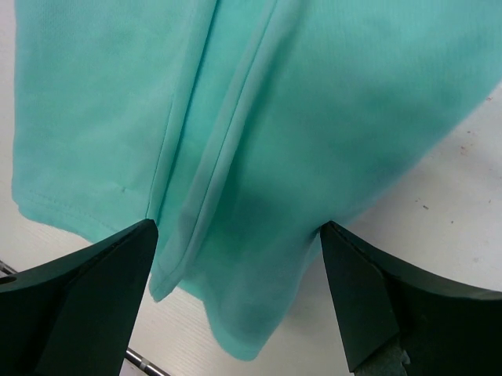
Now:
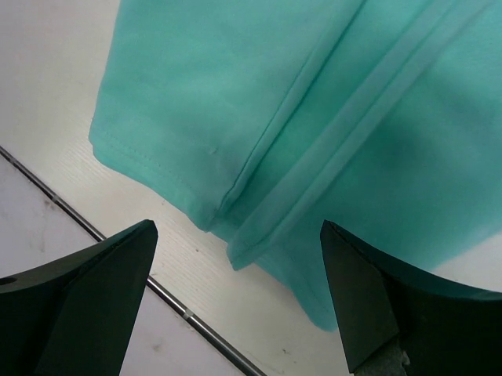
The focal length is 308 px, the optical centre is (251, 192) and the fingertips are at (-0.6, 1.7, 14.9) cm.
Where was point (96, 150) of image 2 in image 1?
[21, 208]
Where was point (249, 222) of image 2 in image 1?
[165, 250]
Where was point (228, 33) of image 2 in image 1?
[111, 84]
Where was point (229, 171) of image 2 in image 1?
[139, 206]
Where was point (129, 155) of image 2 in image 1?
[50, 206]
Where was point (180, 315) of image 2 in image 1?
[137, 366]
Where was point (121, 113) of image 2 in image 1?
[37, 169]
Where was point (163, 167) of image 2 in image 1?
[83, 212]
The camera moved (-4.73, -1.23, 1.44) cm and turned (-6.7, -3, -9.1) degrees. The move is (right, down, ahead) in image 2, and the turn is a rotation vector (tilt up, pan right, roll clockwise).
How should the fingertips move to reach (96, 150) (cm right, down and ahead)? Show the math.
In image 1: (21, 208)
Lens distortion: small
Corrected for the turn = (21, 208) rotated by (6.7, 3, 9.1) degrees = (47, 138)
Parallax in x = 47 - 96 = -49 px
Pixels from centre = 47 - 251 = -204 px
Depth = (focal length × move right - pixels from centre × move ahead) / parallax = (308 × (-4.73) - (-204) × 1.44) / (-49) = (-1456.84 - (-293.76)) / (-49) = -1163.08 / (-49) = 23.7 cm
Right of the camera ≈ -12.1 cm
Down from the camera ≈ -3.3 cm
From the fingertips = (right, down, depth) - fingertips = (-12.1, -3.3, 23.7) - (-0.6, 1.7, 14.9) = (-11.5, -5.0, 8.8) cm
Would the fingertips close on that exact spot? no
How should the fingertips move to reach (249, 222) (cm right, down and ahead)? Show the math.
In image 1: (165, 250)
Lens distortion: small
Corrected for the turn = (165, 250) rotated by (6.7, 3, 9.1) degrees = (178, 200)
Parallax in x = 178 - 249 = -71 px
Pixels from centre = 178 - 251 = -73 px
Depth = (focal length × move right - pixels from centre × move ahead) / parallax = (308 × (-4.73) - (-73) × 1.44) / (-71) = (-1456.84 - (-105.12)) / (-71) = -1351.72 / (-71) = 19.0 cm
Right of the camera = (x - centre x) × depth / focal length = (249 - 251) × 19.0 / 308 = -0.1 cm
Down from the camera = (y - centre y) × depth / focal length = (222 - 192) × 19.0 / 308 = 1.9 cm
From the fingertips = (right, down, depth) - fingertips = (-0.1, 1.9, 19.0) - (-0.6, 1.7, 14.9) = (0.5, 0.2, 4.1) cm
Would the fingertips close on that exact spot? no
